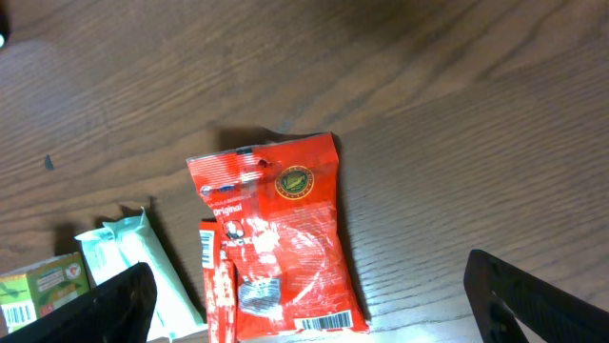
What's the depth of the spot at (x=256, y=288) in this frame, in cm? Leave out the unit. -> 24.6
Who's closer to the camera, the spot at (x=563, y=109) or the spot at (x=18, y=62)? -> spot at (x=563, y=109)
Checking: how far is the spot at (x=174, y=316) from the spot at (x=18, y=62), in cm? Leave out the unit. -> 30.1
